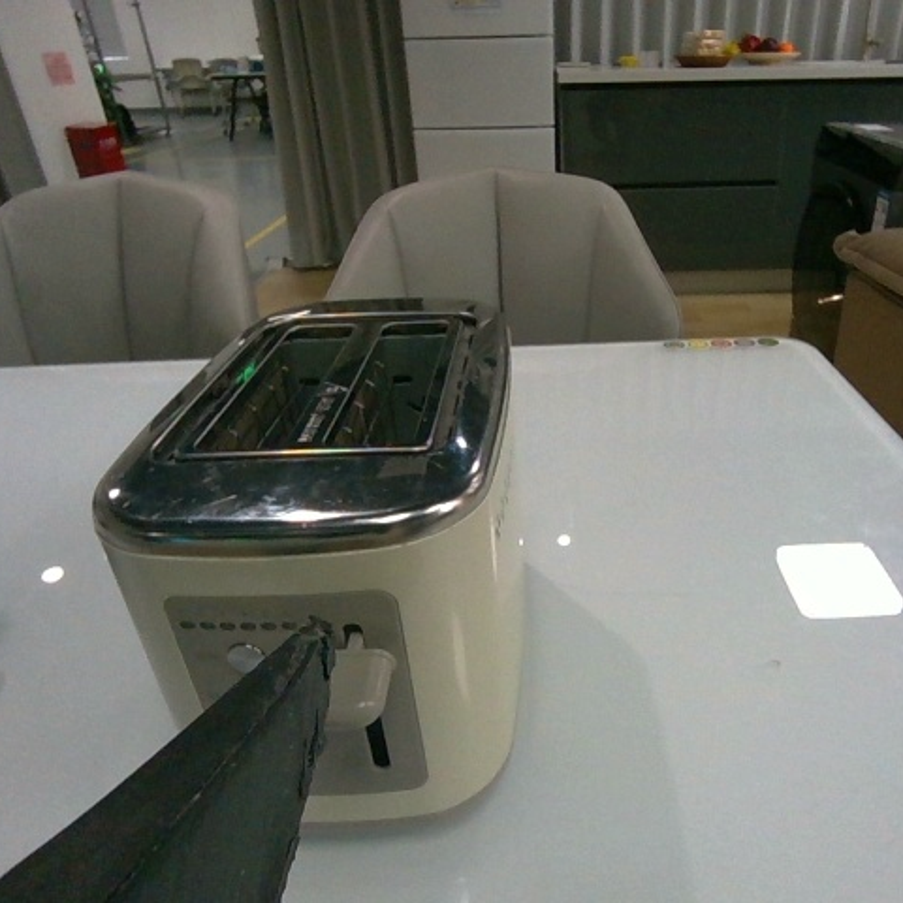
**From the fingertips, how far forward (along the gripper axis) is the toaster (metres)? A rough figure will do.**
0.15

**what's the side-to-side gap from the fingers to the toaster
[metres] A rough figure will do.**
left by 0.09

